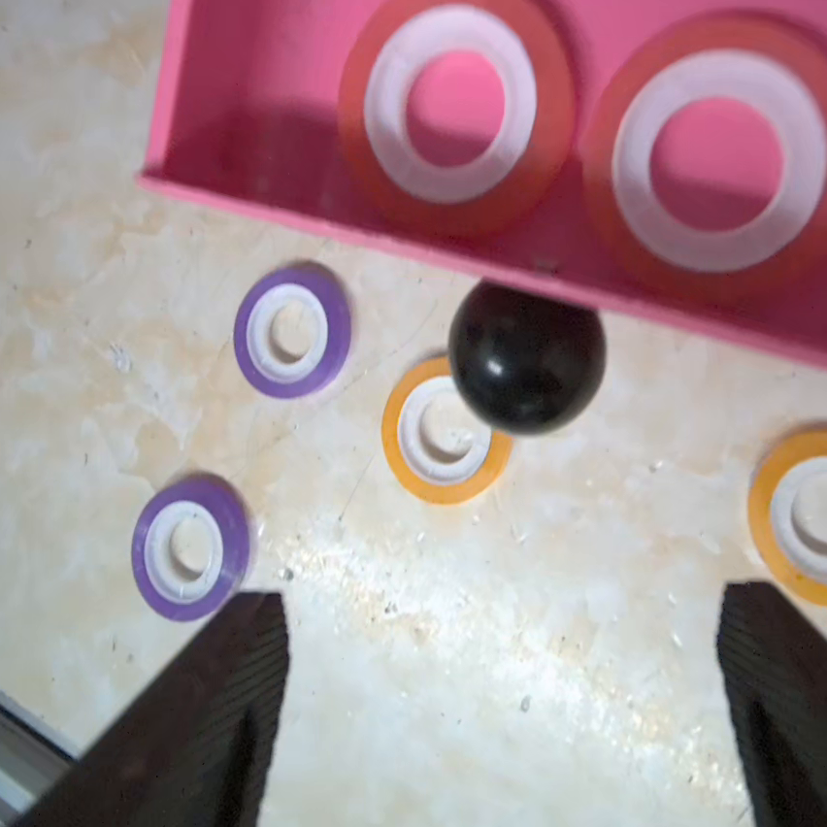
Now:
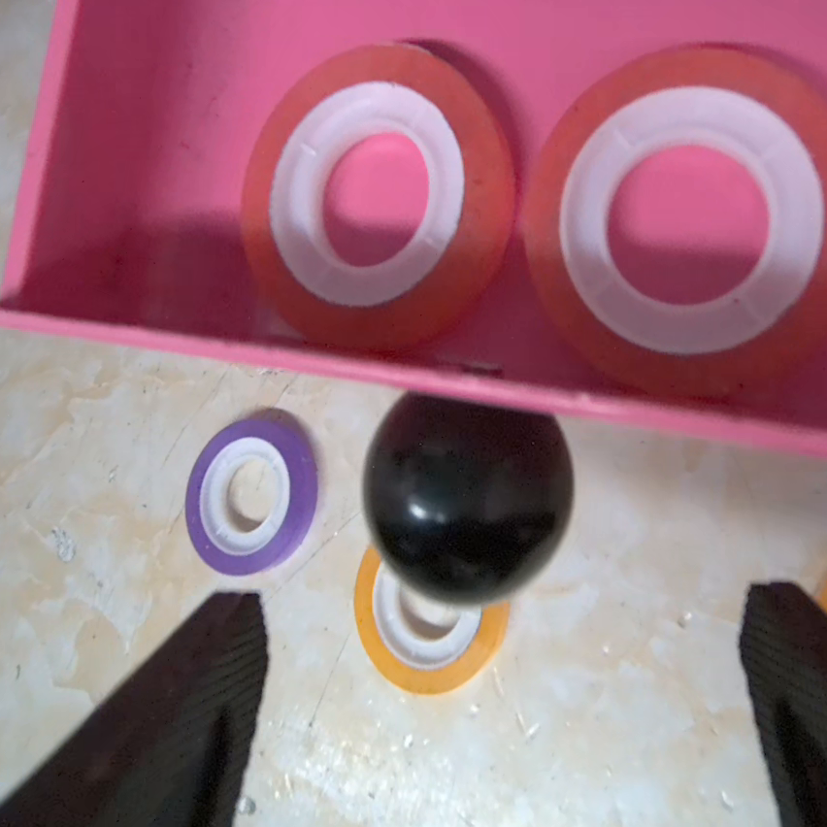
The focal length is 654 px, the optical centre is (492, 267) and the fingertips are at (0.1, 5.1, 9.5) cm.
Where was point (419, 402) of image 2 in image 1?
[491, 289]
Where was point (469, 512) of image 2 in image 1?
[529, 381]
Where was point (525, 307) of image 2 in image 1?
[574, 216]
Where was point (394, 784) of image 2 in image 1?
[408, 567]
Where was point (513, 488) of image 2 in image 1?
[563, 365]
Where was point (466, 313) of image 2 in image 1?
[526, 215]
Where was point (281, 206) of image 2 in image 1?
[373, 105]
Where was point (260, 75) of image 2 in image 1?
out of view
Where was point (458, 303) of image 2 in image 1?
[521, 208]
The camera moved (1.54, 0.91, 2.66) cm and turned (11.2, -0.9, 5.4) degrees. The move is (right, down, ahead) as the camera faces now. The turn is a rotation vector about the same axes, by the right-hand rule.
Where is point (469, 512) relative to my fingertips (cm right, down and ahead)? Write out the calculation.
Match in image 1: (529, 381)
Lens distortion: small
With the camera's turn undone = (529, 381) rotated by (-11.2, 0.9, -5.4) degrees = (559, 514)
Disparity in x = 559 - 469 = 90 px
Pixels from centre = 559 - 492 = 67 px
Depth = (focal length · move right - pixels from centre · move ahead) / disparity = (654 · 1.54 - 67 · 2.66) / 90 = (1007.16 - 178.22) / 90 = 828.94 / 90 = 9.2 cm
Right of the camera ≈ -0.3 cm
Down from the camera ≈ 3.2 cm
From the fingertips = (right, down, depth) - fingertips = (-0.3, 3.2, 9.2) - (0.1, 5.1, 9.5) = (-0.4, -1.9, -0.3) cm
Between the fingers? maybe
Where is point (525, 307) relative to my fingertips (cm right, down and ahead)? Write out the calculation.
Match in image 1: (574, 216)
Lens distortion: small
With the camera's turn undone = (574, 216) rotated by (-11.2, 0.9, -5.4) degrees = (586, 336)
Disparity in x = 586 - 525 = 61 px
Pixels from centre = 586 - 492 = 94 px
Depth = (focal length · move right - pixels from centre · move ahead) / disparity = (654 · 1.54 - 94 · 2.66) / 61 = (1007.16 - 250.04) / 61 = 757.12 / 61 = 12.4 cm
Right of the camera = (x - centre x) · depth / focal length = (525 - 492) · 12.4 / 654 = 0.6 cm
Down from the camera = (y - centre y) · depth / focal length = (307 - 267) · 12.4 / 654 = 0.8 cm
From the fingertips = (right, down, depth) - fingertips = (0.6, 0.8, 12.4) - (0.1, 5.1, 9.5) = (0.5, -4.3, 2.9) cm
Between the fingers? no
